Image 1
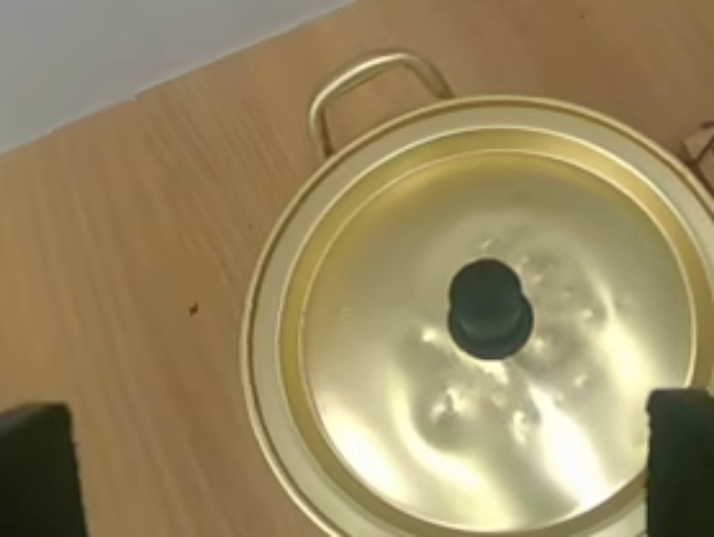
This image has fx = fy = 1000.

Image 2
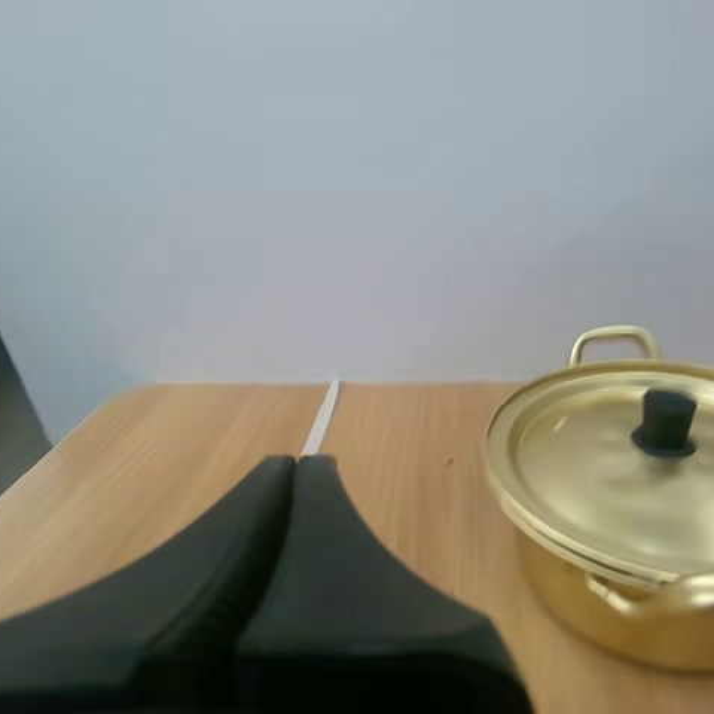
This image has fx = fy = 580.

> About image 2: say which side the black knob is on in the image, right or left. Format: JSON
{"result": "right"}
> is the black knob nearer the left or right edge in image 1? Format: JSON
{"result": "right"}
